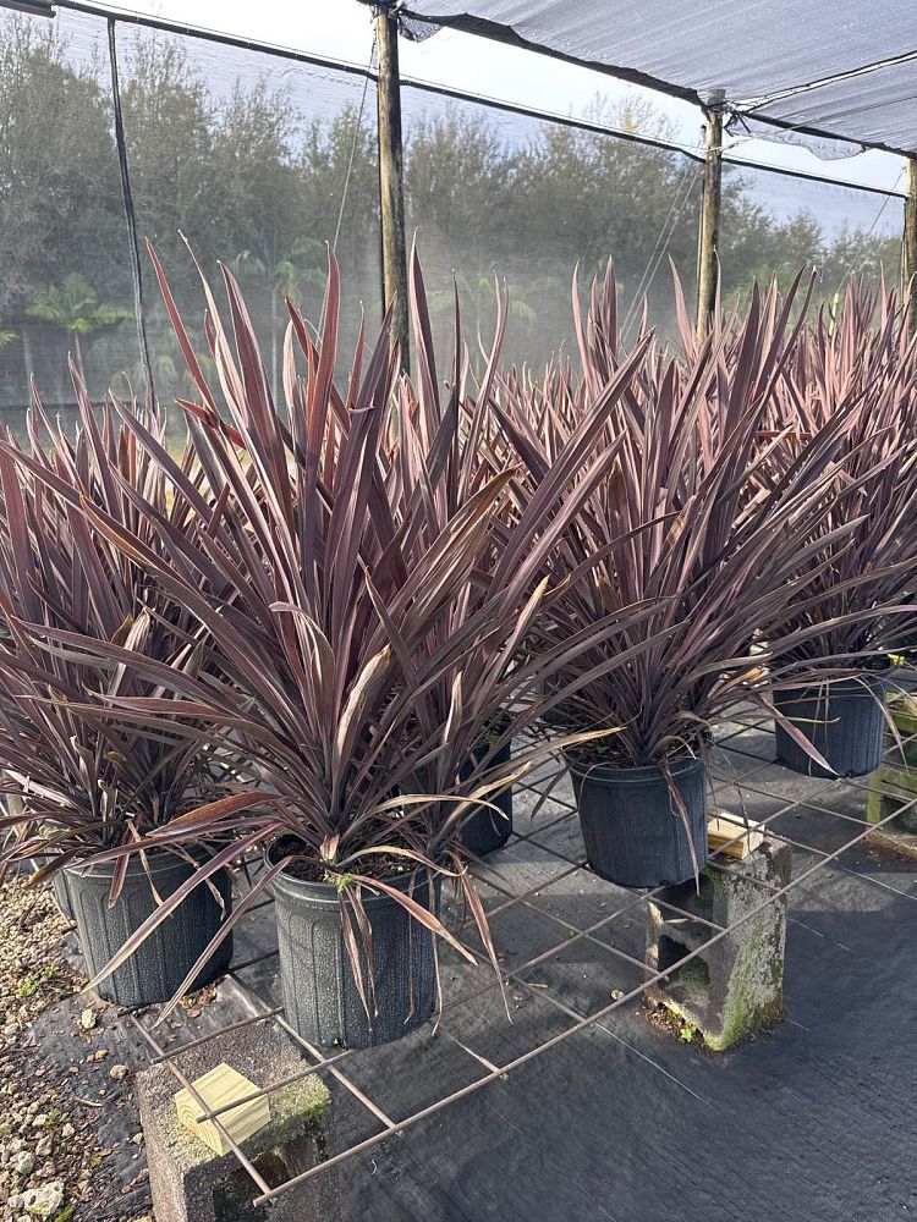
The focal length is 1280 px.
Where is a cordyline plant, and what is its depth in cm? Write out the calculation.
Position in the image: (344, 607)
Edge pixels: (329, 260), (353, 959)
Size in pixels = sqrt((353 - 329)^2 + (959 - 260)^2) = 699 px
Actual size: about 100.4 cm
Depth = focal length * actual size / size in pixels = 1280 * 100.4 / 699 = 183.9 cm
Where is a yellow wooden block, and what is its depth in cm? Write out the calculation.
Position in the image: (219, 1097)
Edge pixels: (175, 1104), (269, 1112)
Size in pixels = sqrt((269 - 175)^2 + (1112 - 1104)^2) = 94 px
Actual size: about 14.4 cm
Depth = focal length * actual size / size in pixels = 1280 * 14.4 / 94 = 196.1 cm
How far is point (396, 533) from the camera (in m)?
1.818
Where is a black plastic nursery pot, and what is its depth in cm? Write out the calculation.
Position in the image: (334, 970)
Edge pixels: (268, 853), (410, 1029)
Size in pixels = sqrt((410 - 268)^2 + (1029 - 853)^2) = 226 px
Actual size: about 34.2 cm
Depth = focal length * actual size / size in pixels = 1280 * 34.2 / 226 = 193.7 cm
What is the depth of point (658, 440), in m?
2.225
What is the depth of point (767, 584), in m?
2.280
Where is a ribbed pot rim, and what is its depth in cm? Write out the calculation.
Position in the image: (331, 890)
Edge pixels: (272, 884), (428, 884)
Size in pixels = 428 - 272 = 156 px
Actual size: about 23.0 cm
Depth = focal length * actual size / size in pixels = 1280 * 23.0 / 156 = 188.7 cm
